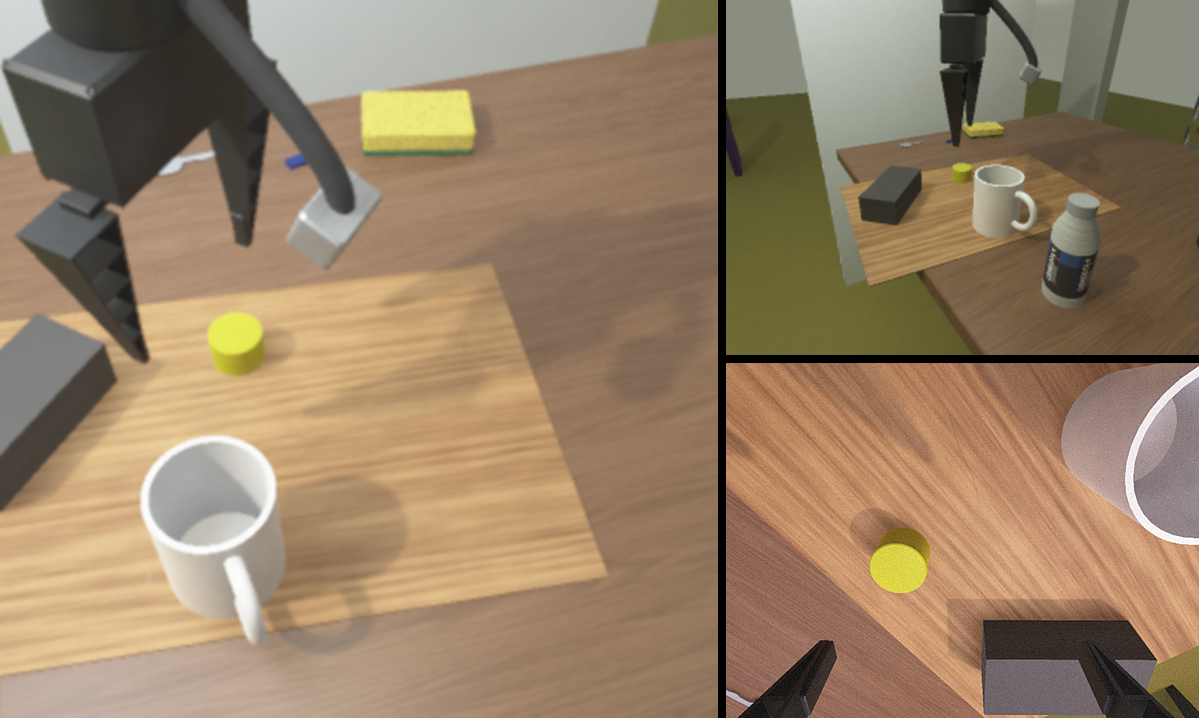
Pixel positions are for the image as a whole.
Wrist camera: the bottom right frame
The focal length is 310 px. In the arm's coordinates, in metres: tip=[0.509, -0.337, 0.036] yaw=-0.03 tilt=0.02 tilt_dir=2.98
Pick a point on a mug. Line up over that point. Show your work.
Mug: at (1163, 452)
Where the gripper would land: (960, 540)
Gap right in the picture ≈ 0.128 m
Gap up in the picture ≈ 0.066 m
Picture right, in the arm's axes = (cos(yaw), sin(yaw)) = (cos(-0.03), sin(-0.03)) = (1.000, -0.030)
Picture up, in the arm's axes = (-sin(yaw), cos(yaw)) = (0.030, 1.000)
Move = gap right * picture right + gap up * picture up = 0.128 * (1.000, -0.030) + 0.066 * (0.030, 1.000) = (0.130, 0.062) m
Goal = tip + move = (0.509, -0.337) + (0.130, 0.062) = (0.639, -0.275) m
Distance to move = sqrt(0.130^2 + 0.062^2) = 0.144 m
Lined up already (within 0.02 m)? 0.144 >= 0.02, so no
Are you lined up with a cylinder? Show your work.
Cylinder: at (900, 560)
Where the gripper would land: (960, 540)
Gap right in the picture ≈ -0.039 m
Gap up in the picture ≈ -0.002 m
Picture right, in the arm's axes = (cos(yaw), sin(yaw)) = (cos(-0.03), sin(-0.03)) = (1.000, -0.030)
Picture up, in the arm's axes = (-sin(yaw), cos(yaw)) = (0.030, 1.000)
Move = gap right * picture right + gap up * picture up = -0.039 * (1.000, -0.030) + (-0.002) * (0.030, 1.000) = (-0.039, -0.001) m
Goal = tip + move = (0.509, -0.337) + (-0.039, -0.001) = (0.470, -0.338) m
Distance to move = sqrt((-0.039)^2 + (-0.001)^2) = 0.039 m
Lined up (within 0.02 m)? 0.039 >= 0.02, so no
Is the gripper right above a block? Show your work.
Block: at (1050, 665)
Where the gripper would land: (960, 540)
Gap right in the picture ≈ 0.065 m
Gap up in the picture ≈ -0.077 m
Picture right, in the arm's axes = (cos(yaw), sin(yaw)) = (cos(-0.03), sin(-0.03)) = (1.000, -0.030)
Picture up, in the arm's axes = (-sin(yaw), cos(yaw)) = (0.030, 1.000)
Move = gap right * picture right + gap up * picture up = 0.065 * (1.000, -0.030) + (-0.077) * (0.030, 1.000) = (0.063, -0.079) m
Goal = tip + move = (0.509, -0.337) + (0.063, -0.079) = (0.572, -0.416) m
Distance to move = sqrt(0.063^2 + (-0.079)^2) = 0.101 m
Lined up (within 0.02 m)? 0.101 >= 0.02, so no
